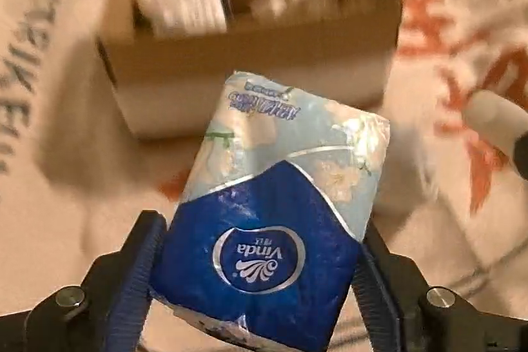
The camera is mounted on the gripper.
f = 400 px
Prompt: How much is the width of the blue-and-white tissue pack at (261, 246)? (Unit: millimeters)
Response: 49 mm.

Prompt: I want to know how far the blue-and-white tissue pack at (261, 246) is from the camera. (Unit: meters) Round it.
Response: 0.10 m.

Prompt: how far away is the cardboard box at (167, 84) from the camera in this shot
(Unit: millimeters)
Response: 268 mm.

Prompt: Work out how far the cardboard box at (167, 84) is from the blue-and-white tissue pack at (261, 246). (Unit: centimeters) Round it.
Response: 19 cm.

